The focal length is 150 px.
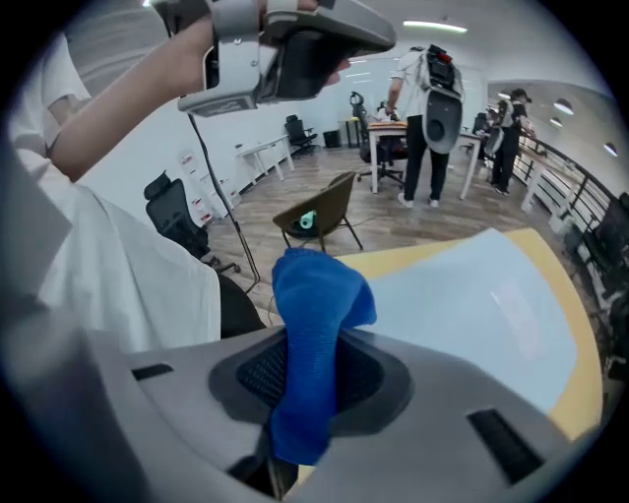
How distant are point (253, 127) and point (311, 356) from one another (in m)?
4.182

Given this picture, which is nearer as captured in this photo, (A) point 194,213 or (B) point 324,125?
(A) point 194,213

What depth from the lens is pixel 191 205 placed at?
1.969 meters

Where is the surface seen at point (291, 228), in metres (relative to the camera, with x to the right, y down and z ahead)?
(-0.135, -0.135, 0.874)

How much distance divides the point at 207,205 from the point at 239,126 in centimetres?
189.1

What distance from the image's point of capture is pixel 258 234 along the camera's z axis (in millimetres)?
1723

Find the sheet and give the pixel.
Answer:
(472, 300)

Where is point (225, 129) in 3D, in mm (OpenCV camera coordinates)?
(-1763, -2421, 2196)

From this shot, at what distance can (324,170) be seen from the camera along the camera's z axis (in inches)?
105.29

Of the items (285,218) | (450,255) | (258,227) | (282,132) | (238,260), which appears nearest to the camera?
(450,255)

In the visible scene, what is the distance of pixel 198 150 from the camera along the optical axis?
6.025 feet

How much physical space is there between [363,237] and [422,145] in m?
1.020

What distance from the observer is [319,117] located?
141.83 inches

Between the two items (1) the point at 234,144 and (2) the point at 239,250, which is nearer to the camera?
(2) the point at 239,250

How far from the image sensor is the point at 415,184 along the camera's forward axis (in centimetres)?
125.4

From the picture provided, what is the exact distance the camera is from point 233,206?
2.560 m

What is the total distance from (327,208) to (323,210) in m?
0.026

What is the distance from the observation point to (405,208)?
1450 mm

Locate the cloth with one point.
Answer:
[317,315]
